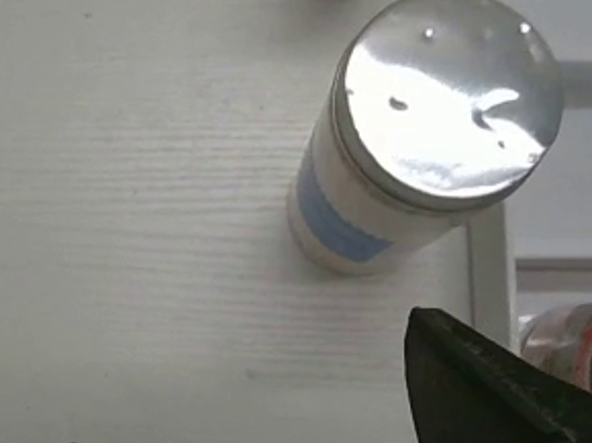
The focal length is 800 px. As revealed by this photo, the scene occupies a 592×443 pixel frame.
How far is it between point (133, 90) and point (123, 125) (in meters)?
0.017

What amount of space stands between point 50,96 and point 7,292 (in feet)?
0.294

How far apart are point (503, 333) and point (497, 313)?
0.011m

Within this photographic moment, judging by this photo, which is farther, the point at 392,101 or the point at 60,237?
the point at 60,237

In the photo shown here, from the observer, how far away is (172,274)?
0.342m

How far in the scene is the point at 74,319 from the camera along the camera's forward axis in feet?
1.096

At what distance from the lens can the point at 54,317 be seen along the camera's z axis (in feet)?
1.094

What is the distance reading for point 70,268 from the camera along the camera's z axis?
1.109ft

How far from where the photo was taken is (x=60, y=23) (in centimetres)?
35.8

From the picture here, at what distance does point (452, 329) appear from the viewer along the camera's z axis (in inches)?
5.16

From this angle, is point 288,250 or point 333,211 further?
point 288,250

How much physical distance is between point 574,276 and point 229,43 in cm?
18.1

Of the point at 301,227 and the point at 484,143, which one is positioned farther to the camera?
the point at 301,227

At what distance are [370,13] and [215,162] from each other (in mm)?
100

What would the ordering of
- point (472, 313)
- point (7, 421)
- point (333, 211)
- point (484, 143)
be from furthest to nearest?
point (472, 313), point (7, 421), point (333, 211), point (484, 143)

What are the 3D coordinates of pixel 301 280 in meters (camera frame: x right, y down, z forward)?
(0.002, 0.026, 0.348)

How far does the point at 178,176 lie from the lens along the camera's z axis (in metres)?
0.350

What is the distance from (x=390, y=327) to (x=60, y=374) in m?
0.142

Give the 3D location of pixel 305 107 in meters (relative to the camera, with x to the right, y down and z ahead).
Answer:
(0.003, -0.051, 0.363)

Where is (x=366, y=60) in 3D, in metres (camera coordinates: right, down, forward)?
(0.018, -0.042, 0.211)

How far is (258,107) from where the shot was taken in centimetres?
36.0

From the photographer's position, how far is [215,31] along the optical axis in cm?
36.5

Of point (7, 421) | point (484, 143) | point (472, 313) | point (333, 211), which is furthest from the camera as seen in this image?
point (472, 313)
